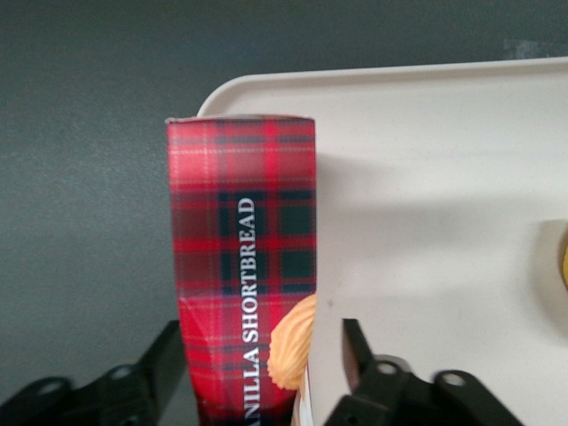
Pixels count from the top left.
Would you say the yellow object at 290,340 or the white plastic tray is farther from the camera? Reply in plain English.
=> It's the white plastic tray.
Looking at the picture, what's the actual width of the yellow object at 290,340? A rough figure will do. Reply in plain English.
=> roughly 1 centimeter
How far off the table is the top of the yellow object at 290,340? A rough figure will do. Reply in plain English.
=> It reaches 11 centimeters.
